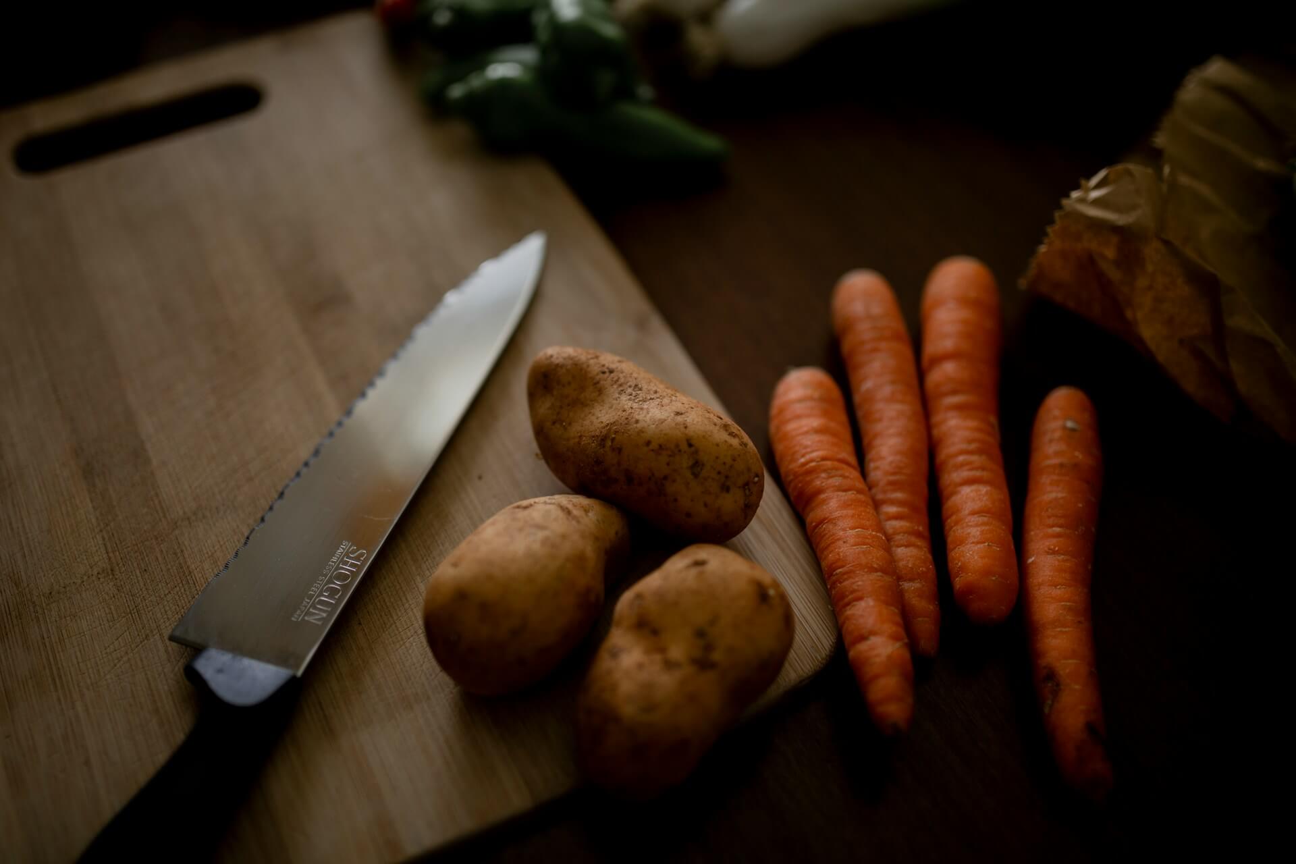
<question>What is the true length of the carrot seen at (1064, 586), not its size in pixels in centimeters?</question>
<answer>15.6</answer>
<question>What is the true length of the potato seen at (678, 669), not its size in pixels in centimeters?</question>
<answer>8.9</answer>
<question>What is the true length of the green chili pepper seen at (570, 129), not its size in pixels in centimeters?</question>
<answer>15.2</answer>
